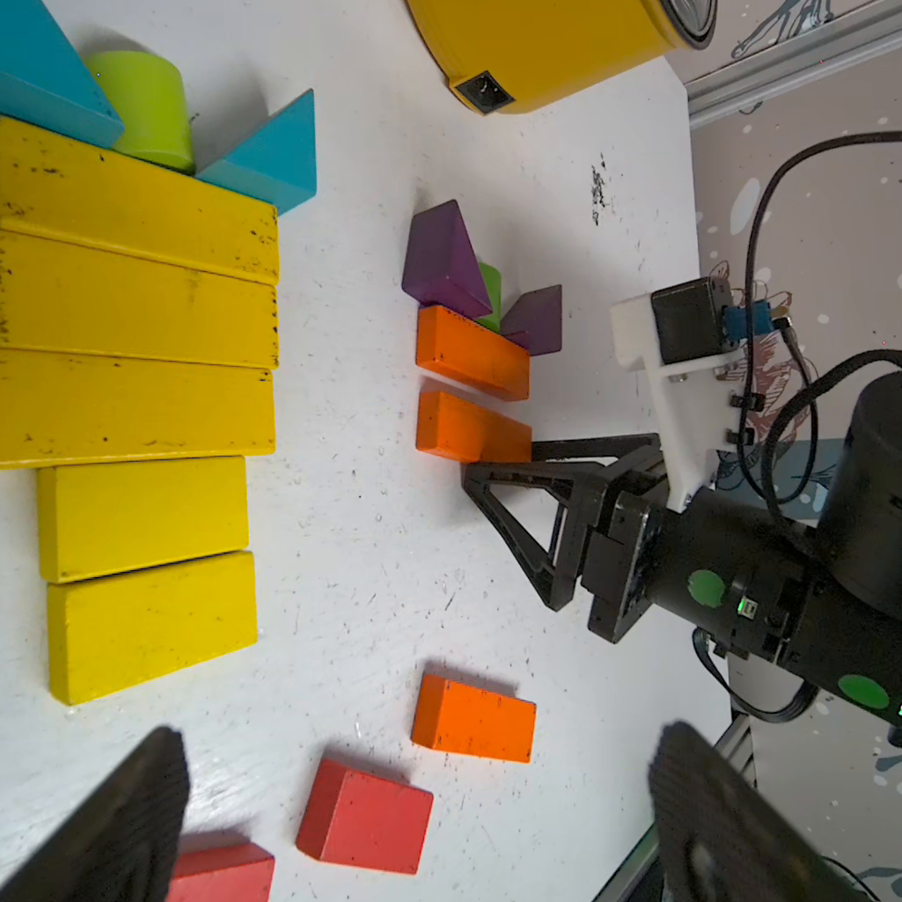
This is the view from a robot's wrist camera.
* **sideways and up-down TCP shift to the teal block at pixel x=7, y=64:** left: 4.1 inches / up: 3.7 inches
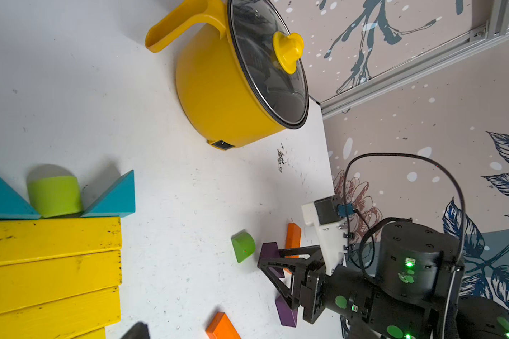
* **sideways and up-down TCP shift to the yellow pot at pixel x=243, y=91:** left: 0.2 inches / up: 2.5 inches
